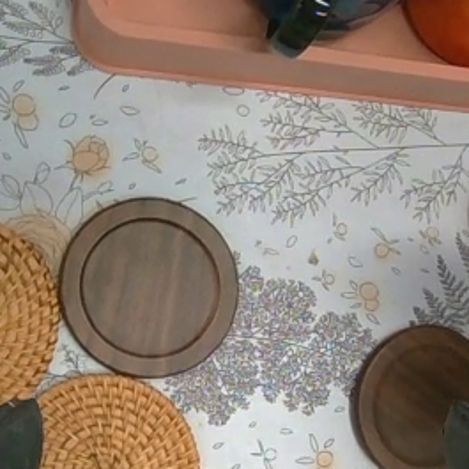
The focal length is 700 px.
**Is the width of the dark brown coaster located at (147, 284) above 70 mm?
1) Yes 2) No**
1

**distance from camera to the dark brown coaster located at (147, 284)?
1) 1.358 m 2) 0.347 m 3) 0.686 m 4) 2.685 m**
2

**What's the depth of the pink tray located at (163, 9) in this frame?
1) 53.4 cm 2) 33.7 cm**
2

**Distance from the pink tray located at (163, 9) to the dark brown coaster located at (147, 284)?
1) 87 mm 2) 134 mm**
2

